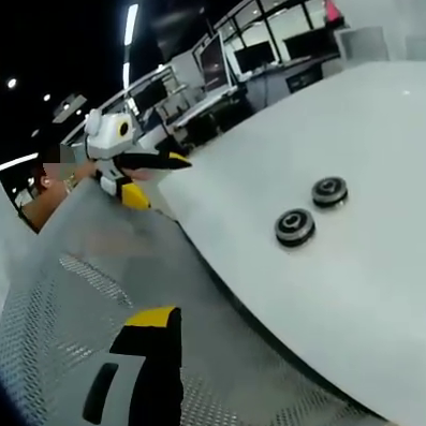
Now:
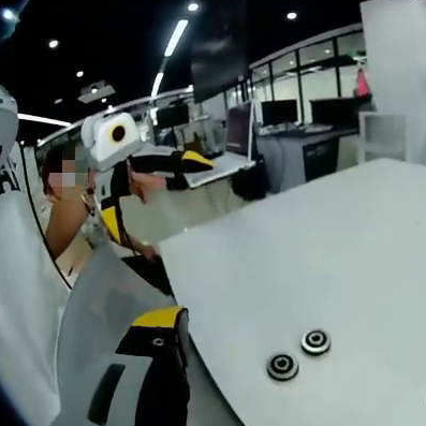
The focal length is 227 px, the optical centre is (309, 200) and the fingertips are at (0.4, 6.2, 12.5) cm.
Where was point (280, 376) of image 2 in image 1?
[292, 236]
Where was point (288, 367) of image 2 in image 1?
[300, 223]
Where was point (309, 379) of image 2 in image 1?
[325, 235]
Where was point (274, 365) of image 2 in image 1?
[283, 225]
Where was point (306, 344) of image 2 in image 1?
[318, 195]
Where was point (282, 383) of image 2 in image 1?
[295, 247]
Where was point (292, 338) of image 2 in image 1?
[301, 198]
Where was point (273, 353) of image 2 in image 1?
[281, 214]
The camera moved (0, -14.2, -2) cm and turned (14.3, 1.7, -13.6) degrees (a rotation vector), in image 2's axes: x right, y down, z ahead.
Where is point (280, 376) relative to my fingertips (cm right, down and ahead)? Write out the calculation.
Match in image 1: (292, 236)
Lens distortion: too large to triangulate
Estimated depth ≈ 22.5 cm
Right of the camera ≈ -3.7 cm
Down from the camera ≈ 22.4 cm
Offset = (right, down, depth) - fingertips = (-3.7, 22.4, 22.5) - (0.4, 6.2, 12.5) = (-4.1, 16.2, 10.0) cm
Between the fingers? no
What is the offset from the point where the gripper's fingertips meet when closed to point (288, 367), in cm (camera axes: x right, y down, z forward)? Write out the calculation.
Match in image 1: (300, 223)
Lens distortion: too large to triangulate
Estimated depth ≈ 23.5 cm
Right of the camera ≈ -2.8 cm
Down from the camera ≈ 21.6 cm
Offset = (right, down, depth) - fingertips = (-2.8, 21.6, 23.5) - (0.4, 6.2, 12.5) = (-3.2, 15.4, 11.0) cm
Between the fingers? no
